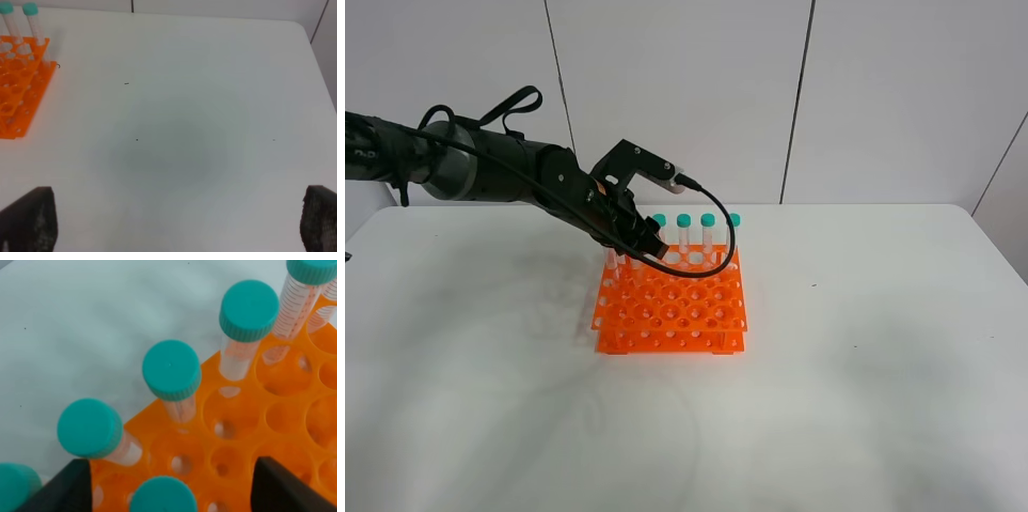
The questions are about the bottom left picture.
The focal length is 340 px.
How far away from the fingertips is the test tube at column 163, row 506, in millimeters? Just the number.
21
